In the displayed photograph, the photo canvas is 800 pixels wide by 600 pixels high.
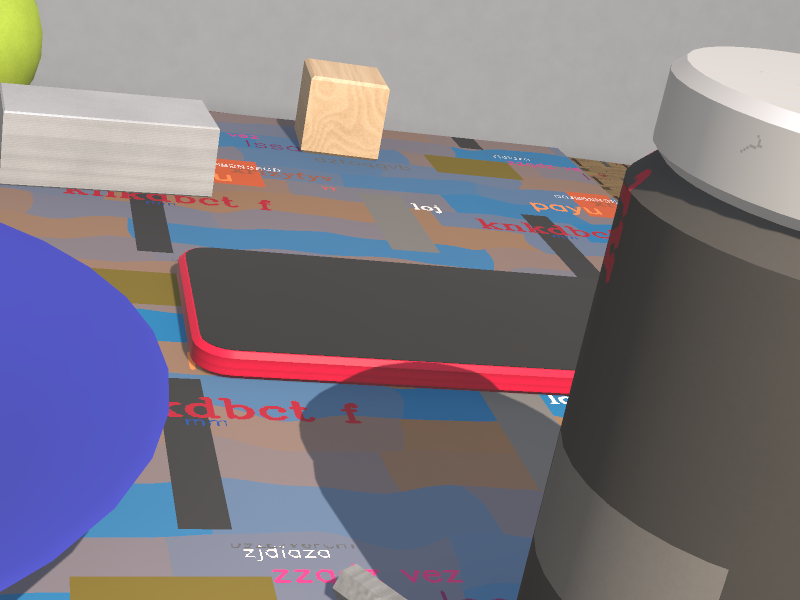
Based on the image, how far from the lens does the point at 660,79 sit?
410.6cm

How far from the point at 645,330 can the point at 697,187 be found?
0.072 ft

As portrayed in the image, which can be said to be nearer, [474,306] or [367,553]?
[367,553]

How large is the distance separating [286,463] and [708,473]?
0.471ft

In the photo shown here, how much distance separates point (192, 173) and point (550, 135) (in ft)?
12.26

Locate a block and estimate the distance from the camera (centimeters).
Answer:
[341, 109], 53.7 centimeters

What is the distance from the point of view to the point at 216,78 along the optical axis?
388.3 centimetres

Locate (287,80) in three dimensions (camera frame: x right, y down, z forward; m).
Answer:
(-0.346, -0.675, 3.919)

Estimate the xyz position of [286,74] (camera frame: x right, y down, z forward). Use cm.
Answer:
(-34.8, -69.2, 391.1)

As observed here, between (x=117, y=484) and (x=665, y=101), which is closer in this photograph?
(x=665, y=101)

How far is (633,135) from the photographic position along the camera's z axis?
417.1 cm

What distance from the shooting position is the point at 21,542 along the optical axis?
0.742ft

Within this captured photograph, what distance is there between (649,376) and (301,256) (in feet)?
0.77

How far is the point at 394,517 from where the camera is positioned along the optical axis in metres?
0.29

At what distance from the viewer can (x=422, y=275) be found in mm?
413

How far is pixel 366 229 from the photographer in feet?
1.54

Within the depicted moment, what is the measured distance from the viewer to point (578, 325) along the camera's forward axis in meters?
0.40

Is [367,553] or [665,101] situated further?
[367,553]
